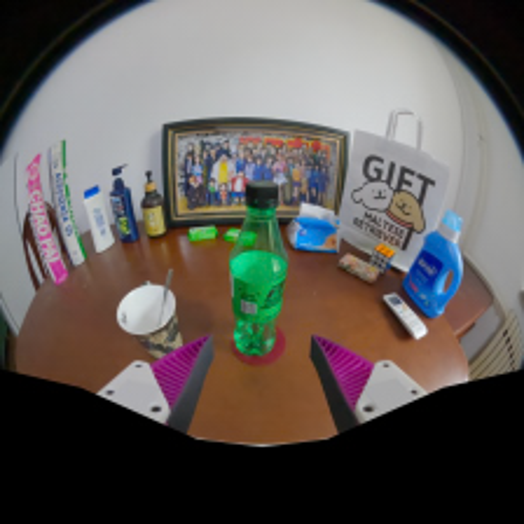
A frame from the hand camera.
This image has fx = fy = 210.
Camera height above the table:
295 mm
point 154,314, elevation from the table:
47 mm
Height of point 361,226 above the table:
75 mm
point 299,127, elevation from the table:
335 mm
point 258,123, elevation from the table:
336 mm
